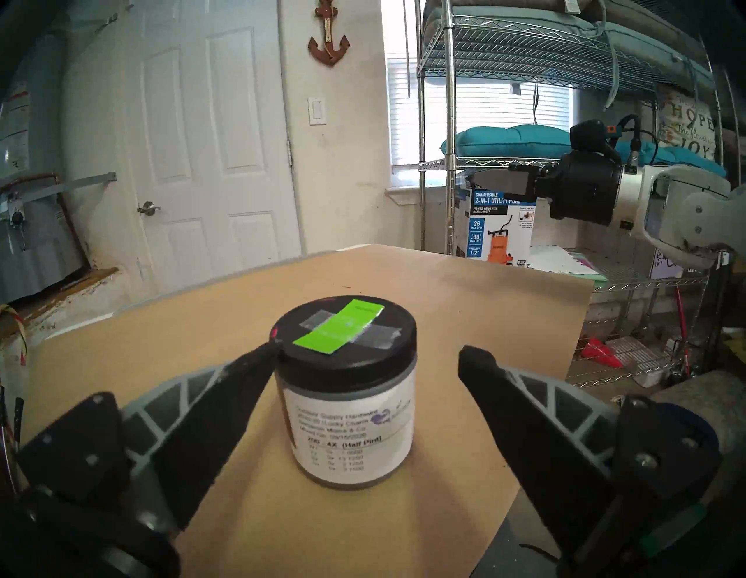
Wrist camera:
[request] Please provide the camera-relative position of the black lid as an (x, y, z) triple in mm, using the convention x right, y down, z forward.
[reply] -8, 26, 116
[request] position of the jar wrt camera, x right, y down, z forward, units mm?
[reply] -9, 60, 117
